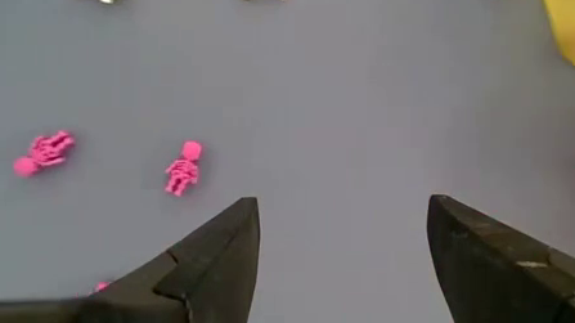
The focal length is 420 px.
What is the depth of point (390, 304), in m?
0.280
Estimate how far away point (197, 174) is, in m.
0.257
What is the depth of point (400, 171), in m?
0.284
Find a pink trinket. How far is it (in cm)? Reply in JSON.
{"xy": [183, 170], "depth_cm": 25.3}
